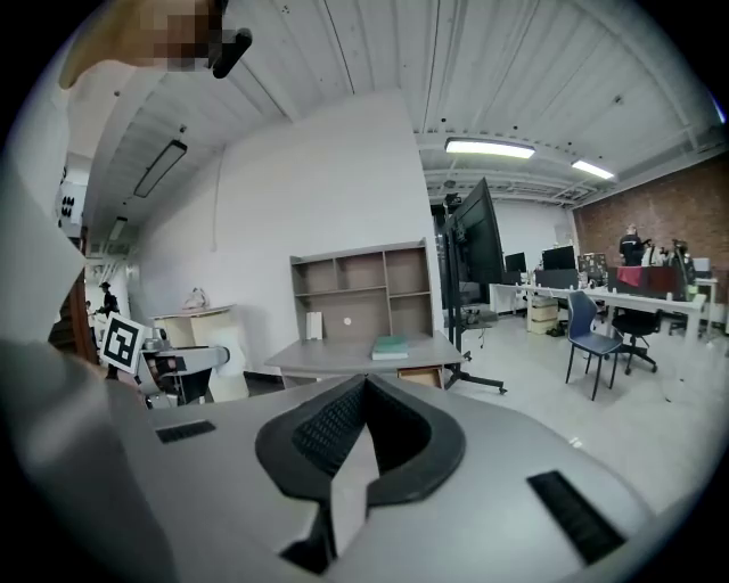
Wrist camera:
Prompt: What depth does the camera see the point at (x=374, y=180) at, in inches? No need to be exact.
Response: Maybe 43 inches.

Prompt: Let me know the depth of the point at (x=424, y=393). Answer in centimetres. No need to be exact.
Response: Roughly 8 centimetres from the viewpoint.

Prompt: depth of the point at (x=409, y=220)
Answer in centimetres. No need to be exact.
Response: Estimated at 108 centimetres.

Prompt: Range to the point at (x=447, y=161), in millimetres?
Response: Depth: 2181 millimetres.

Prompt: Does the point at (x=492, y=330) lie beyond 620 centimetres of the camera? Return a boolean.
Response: False

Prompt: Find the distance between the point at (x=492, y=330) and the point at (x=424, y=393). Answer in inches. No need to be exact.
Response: Approximately 136 inches.

